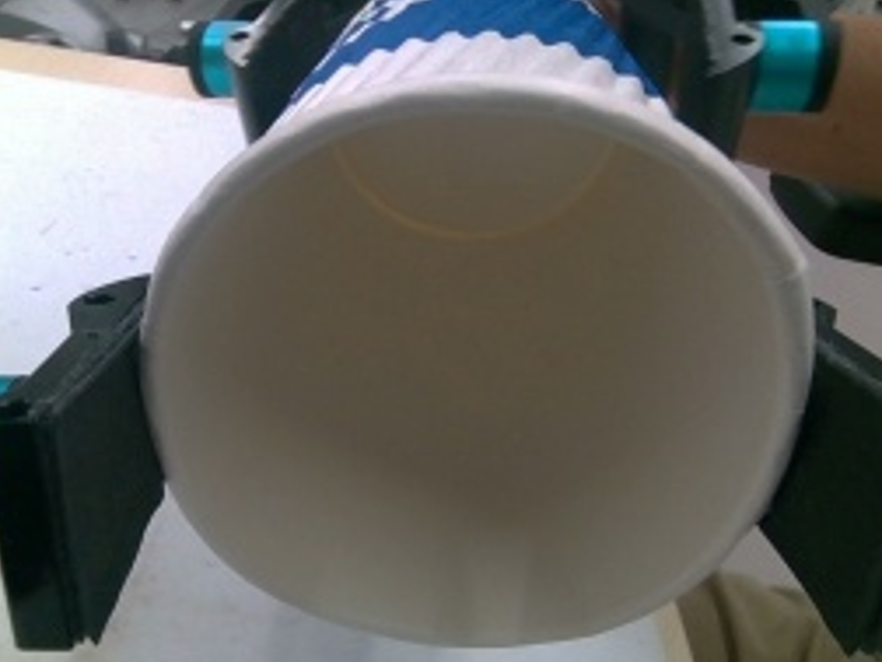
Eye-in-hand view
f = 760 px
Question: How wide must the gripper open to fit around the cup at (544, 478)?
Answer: 6.8 cm

